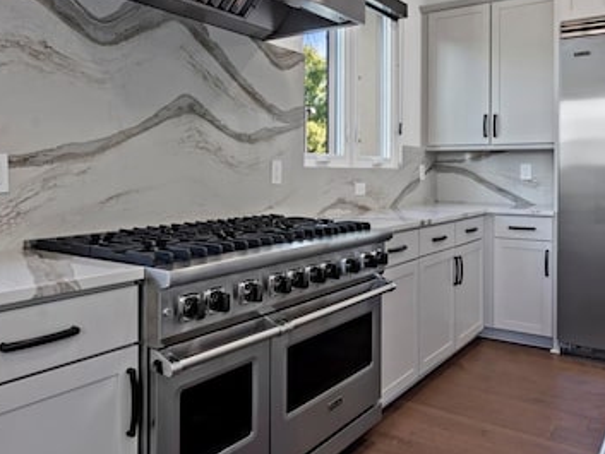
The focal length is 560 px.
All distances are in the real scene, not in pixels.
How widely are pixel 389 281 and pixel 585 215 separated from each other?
172cm

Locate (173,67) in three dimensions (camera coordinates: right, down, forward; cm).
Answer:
(-53, -66, 228)

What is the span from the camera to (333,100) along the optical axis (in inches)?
137

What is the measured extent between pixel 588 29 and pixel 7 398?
3635mm

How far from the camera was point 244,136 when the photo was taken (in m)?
2.67

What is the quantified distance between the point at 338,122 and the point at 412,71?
106 cm

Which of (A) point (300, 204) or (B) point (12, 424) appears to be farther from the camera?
(A) point (300, 204)

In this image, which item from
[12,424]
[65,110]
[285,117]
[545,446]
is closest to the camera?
[12,424]

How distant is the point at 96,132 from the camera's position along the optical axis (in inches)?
79.7

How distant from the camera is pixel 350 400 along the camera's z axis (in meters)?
2.32

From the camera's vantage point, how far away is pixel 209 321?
1629 millimetres

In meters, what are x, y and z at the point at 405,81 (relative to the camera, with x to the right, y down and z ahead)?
(0.77, -1.09, 4.11)

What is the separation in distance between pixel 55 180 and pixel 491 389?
2.44 meters

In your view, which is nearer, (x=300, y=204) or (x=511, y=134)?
(x=300, y=204)

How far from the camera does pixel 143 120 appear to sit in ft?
7.14

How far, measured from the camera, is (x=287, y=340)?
193 cm

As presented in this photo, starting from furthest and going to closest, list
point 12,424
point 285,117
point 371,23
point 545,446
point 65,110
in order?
point 371,23
point 285,117
point 545,446
point 65,110
point 12,424

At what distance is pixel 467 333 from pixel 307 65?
6.43ft

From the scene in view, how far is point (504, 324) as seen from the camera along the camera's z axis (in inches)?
154

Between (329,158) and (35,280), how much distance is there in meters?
2.26

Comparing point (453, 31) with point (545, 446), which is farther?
point (453, 31)

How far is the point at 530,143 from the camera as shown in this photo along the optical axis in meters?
3.93

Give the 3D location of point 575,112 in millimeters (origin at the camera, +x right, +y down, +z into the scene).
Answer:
(1725, -731, 3505)
